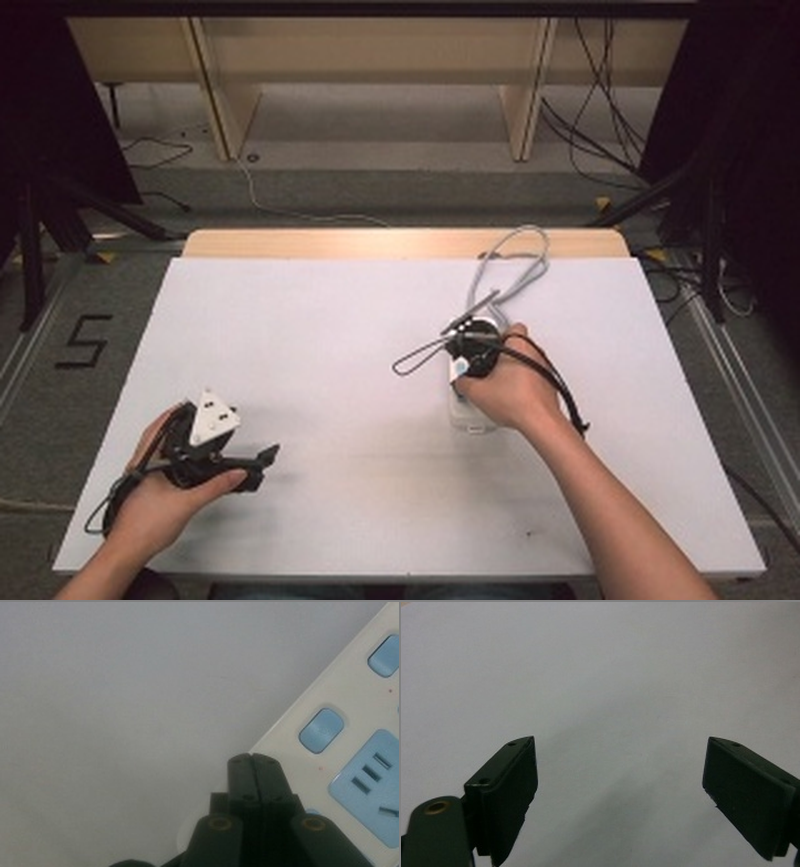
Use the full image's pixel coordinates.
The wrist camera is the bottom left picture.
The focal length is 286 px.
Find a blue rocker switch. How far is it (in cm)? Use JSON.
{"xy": [320, 728], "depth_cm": 11.3}
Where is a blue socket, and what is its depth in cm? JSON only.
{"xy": [387, 787], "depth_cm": 10.9}
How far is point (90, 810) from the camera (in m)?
0.142
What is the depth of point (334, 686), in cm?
11.6
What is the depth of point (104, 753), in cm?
14.5
